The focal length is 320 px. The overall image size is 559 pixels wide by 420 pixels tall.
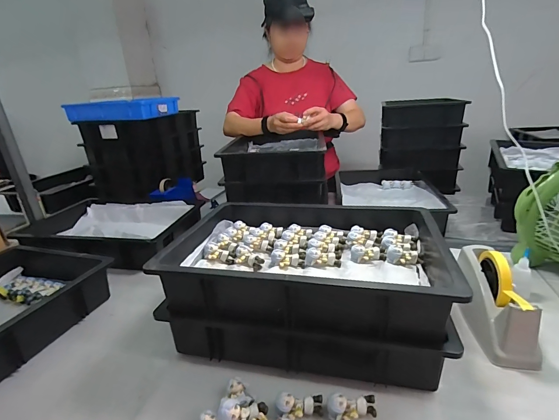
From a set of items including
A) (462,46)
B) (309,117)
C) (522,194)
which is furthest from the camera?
(462,46)

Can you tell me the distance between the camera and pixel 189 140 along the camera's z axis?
1.46 m

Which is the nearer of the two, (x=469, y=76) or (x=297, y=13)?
(x=297, y=13)

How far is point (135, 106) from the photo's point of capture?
110.1 cm

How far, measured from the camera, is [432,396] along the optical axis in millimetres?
445

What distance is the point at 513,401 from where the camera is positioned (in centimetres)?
43.2

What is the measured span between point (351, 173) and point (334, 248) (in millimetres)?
746

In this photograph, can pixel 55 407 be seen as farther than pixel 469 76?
No

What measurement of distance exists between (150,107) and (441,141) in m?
1.08

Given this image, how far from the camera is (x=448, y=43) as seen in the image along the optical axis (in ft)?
6.70

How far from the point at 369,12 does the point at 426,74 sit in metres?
0.56

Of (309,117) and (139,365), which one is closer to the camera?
(139,365)

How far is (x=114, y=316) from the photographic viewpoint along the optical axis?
0.67 m

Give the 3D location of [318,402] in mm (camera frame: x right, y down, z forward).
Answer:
(52, 260, 433)

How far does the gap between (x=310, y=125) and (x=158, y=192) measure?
0.58 m

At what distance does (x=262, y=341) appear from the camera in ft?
1.72

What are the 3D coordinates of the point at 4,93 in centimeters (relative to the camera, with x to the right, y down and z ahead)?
(-164.9, -69.6, 190.8)

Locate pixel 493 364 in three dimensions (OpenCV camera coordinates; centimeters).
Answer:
(32.6, 23.5, 48.6)

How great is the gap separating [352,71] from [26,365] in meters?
2.28

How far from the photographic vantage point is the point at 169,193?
1.14 meters

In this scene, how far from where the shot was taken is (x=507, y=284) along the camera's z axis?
20.25 inches

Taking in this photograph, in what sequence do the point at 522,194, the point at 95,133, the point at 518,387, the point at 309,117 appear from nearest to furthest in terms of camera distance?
the point at 518,387, the point at 522,194, the point at 309,117, the point at 95,133

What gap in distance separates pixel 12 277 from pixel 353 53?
7.137 ft
